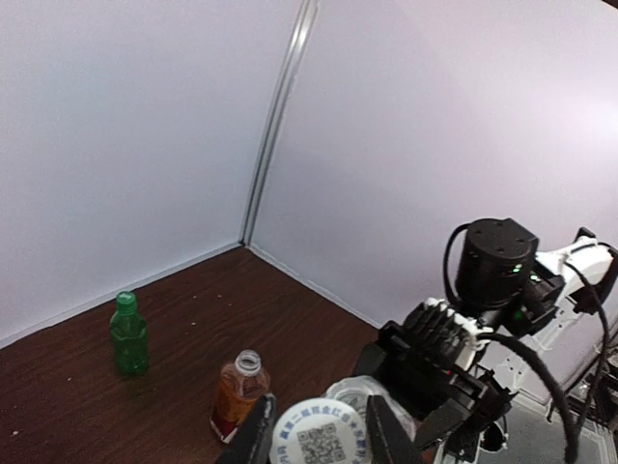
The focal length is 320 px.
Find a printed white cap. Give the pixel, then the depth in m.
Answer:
[323,443], 0.083 m

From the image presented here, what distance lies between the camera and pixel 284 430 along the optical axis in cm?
8.5

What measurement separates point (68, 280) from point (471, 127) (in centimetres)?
89.3

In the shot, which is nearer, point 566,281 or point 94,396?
point 566,281

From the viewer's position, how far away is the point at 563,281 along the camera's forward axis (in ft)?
0.931

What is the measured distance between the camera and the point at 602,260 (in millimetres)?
333

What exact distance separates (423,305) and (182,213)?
683mm

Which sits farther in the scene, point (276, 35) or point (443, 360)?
point (276, 35)

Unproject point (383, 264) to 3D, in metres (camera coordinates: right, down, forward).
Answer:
(0.166, 0.056, 0.810)

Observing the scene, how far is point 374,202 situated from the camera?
0.785 metres

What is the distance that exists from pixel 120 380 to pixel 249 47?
2.424ft

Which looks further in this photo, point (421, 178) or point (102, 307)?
point (421, 178)

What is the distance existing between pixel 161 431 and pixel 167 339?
19.8cm

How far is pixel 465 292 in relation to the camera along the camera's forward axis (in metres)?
0.250

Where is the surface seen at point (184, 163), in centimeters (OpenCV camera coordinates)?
(-29.7, -17.4, 67.2)

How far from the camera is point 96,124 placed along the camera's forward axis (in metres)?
0.443

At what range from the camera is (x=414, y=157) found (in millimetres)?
707

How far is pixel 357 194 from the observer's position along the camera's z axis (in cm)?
80.4
